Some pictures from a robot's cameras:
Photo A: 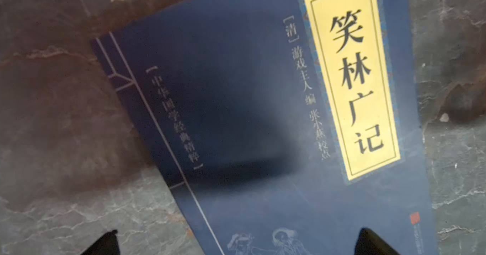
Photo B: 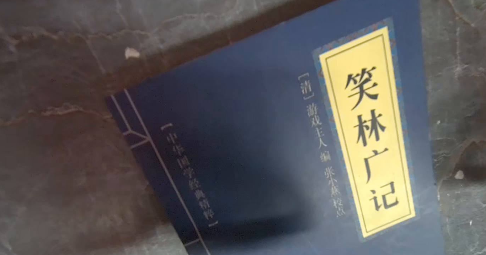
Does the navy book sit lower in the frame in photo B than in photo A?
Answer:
Yes.
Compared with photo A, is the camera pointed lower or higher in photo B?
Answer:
Higher.
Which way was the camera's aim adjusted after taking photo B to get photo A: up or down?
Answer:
Down.
